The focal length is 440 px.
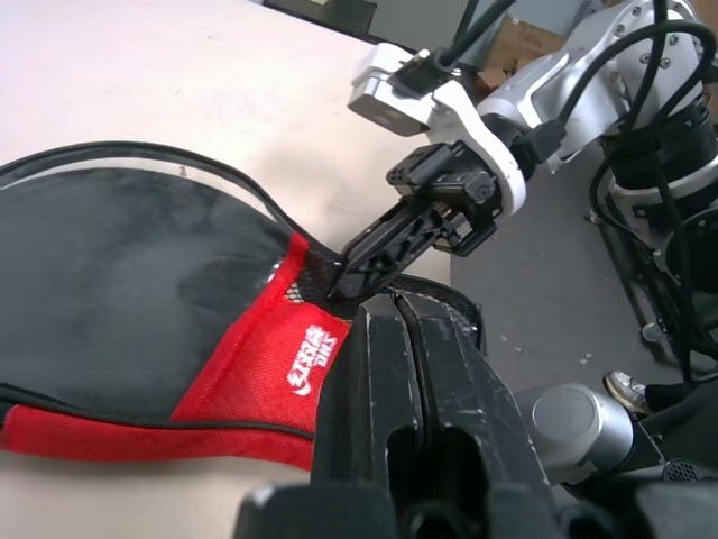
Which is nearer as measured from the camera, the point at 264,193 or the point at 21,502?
the point at 21,502

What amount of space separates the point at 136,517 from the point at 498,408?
0.161 m

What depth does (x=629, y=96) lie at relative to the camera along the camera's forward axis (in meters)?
0.236

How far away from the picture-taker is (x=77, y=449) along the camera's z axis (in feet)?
0.531

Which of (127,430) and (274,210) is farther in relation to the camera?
(274,210)

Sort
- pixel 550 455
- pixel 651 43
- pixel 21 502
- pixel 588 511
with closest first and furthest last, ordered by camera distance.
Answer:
pixel 588 511 < pixel 21 502 < pixel 651 43 < pixel 550 455

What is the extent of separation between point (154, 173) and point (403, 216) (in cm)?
15.1

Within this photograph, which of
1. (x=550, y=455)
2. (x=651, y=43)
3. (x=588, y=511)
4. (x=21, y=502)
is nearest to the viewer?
(x=588, y=511)

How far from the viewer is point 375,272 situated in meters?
0.229

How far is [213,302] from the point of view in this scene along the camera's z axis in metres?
0.213

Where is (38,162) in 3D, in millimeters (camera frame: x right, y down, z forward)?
(-181, -64, 248)

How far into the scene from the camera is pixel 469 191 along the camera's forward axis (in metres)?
0.207

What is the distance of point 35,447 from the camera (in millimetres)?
160

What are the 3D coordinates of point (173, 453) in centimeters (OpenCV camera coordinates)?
(-7.1, 6.9, 16.9)

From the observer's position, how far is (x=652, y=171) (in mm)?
258

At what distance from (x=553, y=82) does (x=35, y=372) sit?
27.8cm

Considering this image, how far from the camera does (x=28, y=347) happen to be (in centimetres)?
17.9

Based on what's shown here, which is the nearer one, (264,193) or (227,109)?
(264,193)

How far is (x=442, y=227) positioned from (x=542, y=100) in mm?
89

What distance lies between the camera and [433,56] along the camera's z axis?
19.2cm

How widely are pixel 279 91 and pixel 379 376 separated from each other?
17.38 inches

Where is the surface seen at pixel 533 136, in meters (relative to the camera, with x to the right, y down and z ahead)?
(0.089, -0.070, 0.224)
